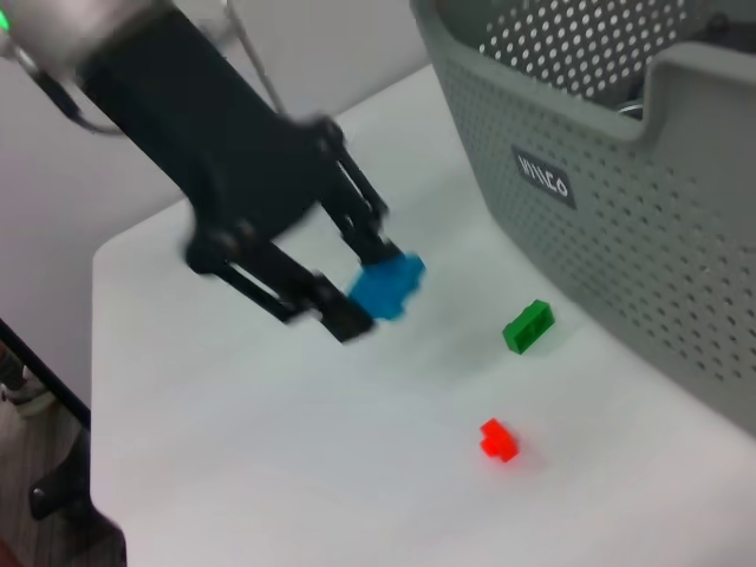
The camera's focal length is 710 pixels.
Suppose the small red block at (500, 443) gets carried past the blue block at (384, 286) to its far side. Would it go left or right across the image?
=> left
Reading this photo right to left, which comes first, the small green block at (526, 330) or the blue block at (384, 286)?
=> the small green block
Scanning upward from the bottom edge of the image, which of the small green block at (526, 330) or the small red block at (500, 443) do you hit last?
=> the small green block
